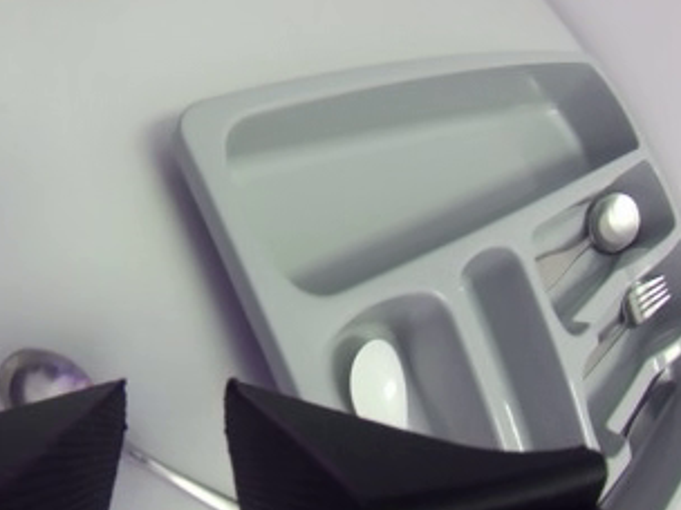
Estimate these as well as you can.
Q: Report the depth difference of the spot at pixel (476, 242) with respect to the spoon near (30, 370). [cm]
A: 7.3 cm
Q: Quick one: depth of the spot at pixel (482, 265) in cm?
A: 21.9 cm
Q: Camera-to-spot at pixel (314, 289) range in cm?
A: 20.6 cm
